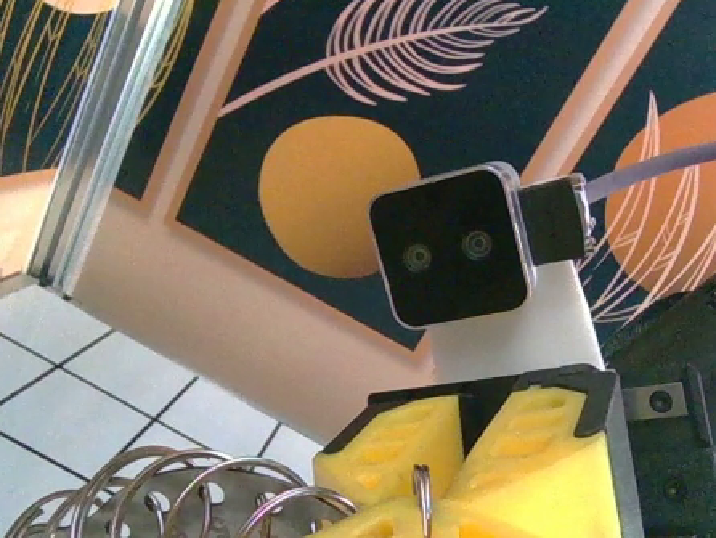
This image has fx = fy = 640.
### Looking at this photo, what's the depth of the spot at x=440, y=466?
The camera is 142 millimetres from the spot at x=440, y=466.

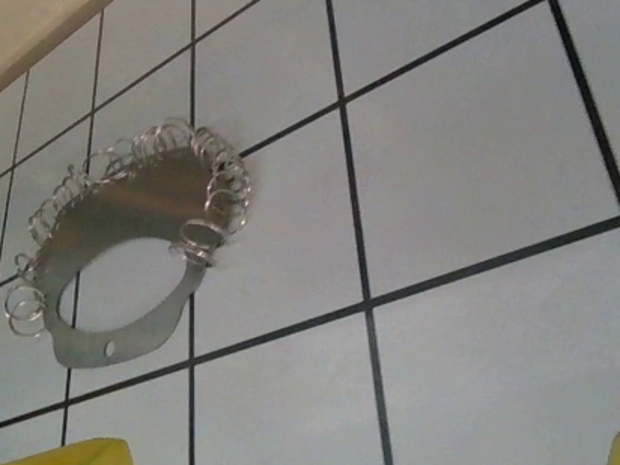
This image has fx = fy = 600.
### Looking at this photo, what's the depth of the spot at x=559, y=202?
The camera is 198 millimetres from the spot at x=559, y=202.

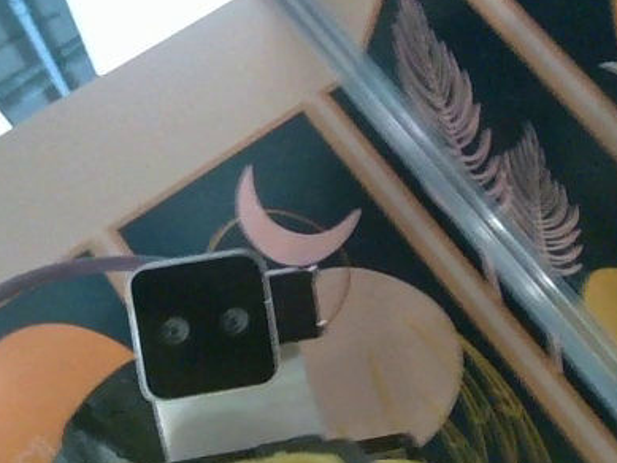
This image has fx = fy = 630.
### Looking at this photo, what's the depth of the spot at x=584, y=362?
The camera is 807 millimetres from the spot at x=584, y=362.

